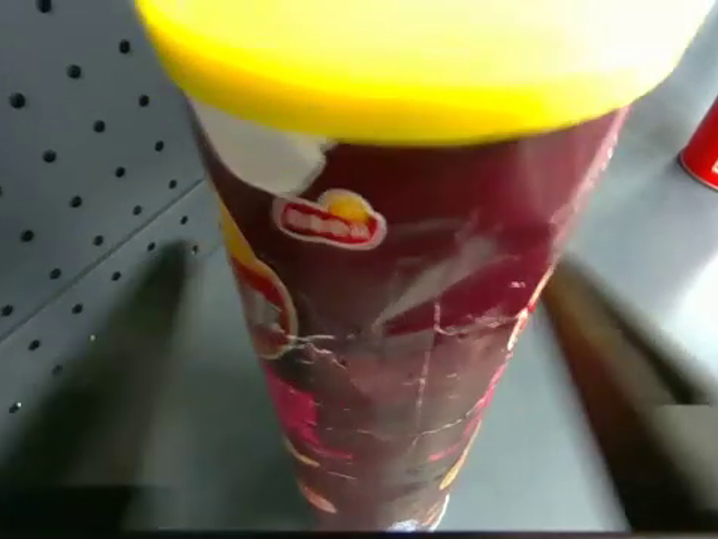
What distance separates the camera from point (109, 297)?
0.254 m

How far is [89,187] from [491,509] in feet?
0.746

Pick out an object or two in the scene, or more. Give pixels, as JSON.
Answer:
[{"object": "can", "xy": [401, 328]}]

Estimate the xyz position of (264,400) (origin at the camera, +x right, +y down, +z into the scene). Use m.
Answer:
(-0.048, 0.067, 0.246)

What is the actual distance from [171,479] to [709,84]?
1.704ft

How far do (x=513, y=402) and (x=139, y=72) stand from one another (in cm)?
23.2

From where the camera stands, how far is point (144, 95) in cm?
21.9

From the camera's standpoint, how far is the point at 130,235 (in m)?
0.251

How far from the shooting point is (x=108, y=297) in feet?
0.828

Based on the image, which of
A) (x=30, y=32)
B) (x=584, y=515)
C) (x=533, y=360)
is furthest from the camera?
(x=533, y=360)

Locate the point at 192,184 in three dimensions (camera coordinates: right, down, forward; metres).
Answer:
(-0.095, -0.048, 0.274)

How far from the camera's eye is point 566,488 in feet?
0.710

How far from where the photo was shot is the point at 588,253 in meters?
0.309

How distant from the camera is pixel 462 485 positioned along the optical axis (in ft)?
0.715

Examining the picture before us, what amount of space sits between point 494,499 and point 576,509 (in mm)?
34

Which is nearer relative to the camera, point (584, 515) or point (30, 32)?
point (30, 32)

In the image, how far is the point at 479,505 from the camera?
212 millimetres

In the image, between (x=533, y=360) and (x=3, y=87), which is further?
(x=533, y=360)
